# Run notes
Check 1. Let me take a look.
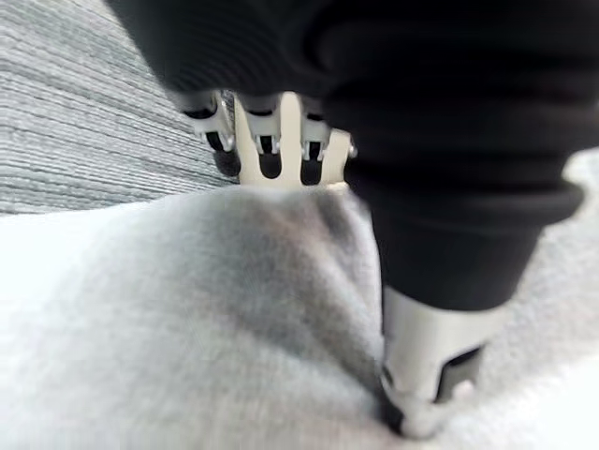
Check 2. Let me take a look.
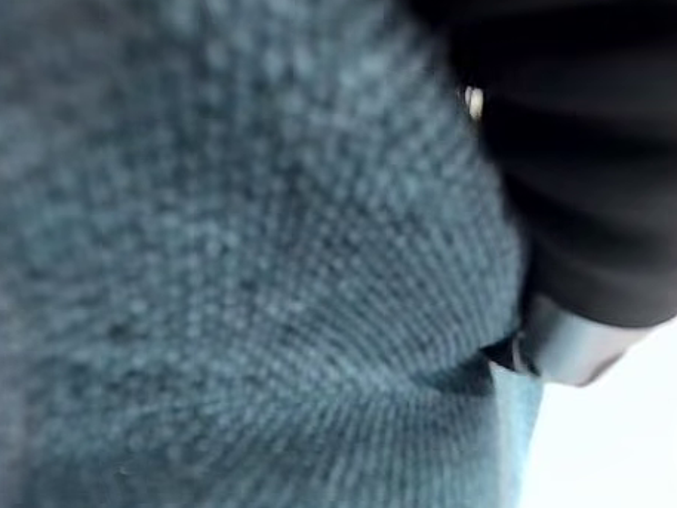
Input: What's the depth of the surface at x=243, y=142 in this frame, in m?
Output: 0.055
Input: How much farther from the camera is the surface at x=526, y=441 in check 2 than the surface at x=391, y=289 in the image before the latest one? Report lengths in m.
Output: 0.034
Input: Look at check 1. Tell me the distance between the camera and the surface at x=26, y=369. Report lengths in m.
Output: 0.062
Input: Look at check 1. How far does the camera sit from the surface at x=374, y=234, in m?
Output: 0.068
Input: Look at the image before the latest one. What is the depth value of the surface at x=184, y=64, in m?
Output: 0.069
